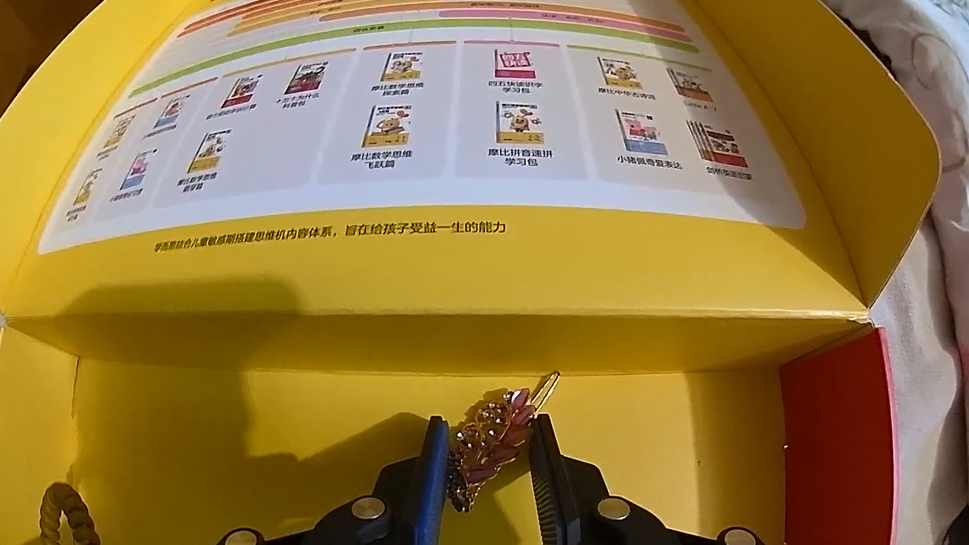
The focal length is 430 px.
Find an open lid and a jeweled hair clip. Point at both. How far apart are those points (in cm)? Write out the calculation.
Open lid: pixel (424, 109), depth: about 11.0 cm
Jeweled hair clip: pixel (491, 446), depth: about 12.2 cm
Gap across the image: about 9.9 cm
Depth gap = 12.2 - 11.0 = 1.2 cm
Straight-line distance = sqrt(gap across the image^2 + depth gap^2) = sqrt(9.9^2 + 1.2^2) = 10.0 cm
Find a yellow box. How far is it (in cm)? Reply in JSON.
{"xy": [664, 500], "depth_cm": 12.2}
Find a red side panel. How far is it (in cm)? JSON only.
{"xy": [835, 431], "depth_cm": 10.1}
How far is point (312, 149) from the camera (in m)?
0.105
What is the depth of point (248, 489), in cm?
12.3
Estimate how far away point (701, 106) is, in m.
0.115
